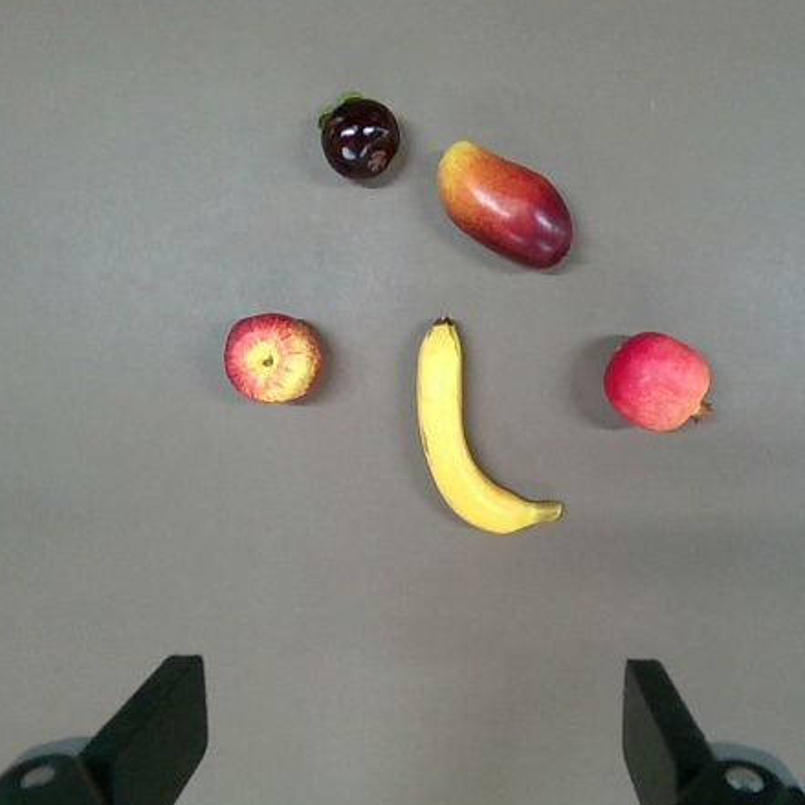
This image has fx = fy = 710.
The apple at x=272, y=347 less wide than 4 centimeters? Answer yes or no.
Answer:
No
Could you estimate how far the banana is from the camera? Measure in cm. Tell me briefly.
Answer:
Around 58.1 centimeters.
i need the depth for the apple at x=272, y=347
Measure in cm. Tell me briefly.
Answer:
It's about 54.0 centimeters away.
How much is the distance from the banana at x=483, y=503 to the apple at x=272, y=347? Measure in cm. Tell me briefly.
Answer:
That's roughly 20.7 centimeters.
